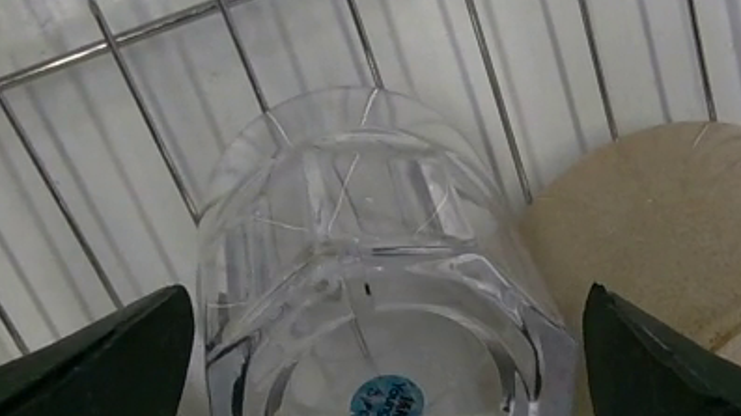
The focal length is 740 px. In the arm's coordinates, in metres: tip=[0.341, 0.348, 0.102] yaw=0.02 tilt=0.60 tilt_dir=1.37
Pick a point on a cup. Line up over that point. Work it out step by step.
Cup: pixel (381, 332)
Spot straight below the gripper: (383, 306)
Error right in the image ≈ -0.003 m
Error up in the image ≈ 0.006 m, after correcting for the viewing angle (in raw pixels, the point is below the landing spot)
Image right, in the arm's axes = (cos(yaw), sin(yaw)) = (cos(0.02), sin(0.02)) = (1.000, 0.020)
Image up, in the arm's axes = (-sin(yaw), cos(yaw)) = (-0.020, 1.000)
Move = error right · image right + error up · image up = -0.003 · (1.000, 0.020) + 0.006 · (-0.020, 1.000) = (-0.003, 0.006) m
Target = tip + move = (0.341, 0.348) + (-0.003, 0.006) = (0.338, 0.354) m
Distance to move = √((-0.003)² + 0.006²) = 0.007 m
Already lined up (within 0.02 m)? 0.007 < 0.02, so yes
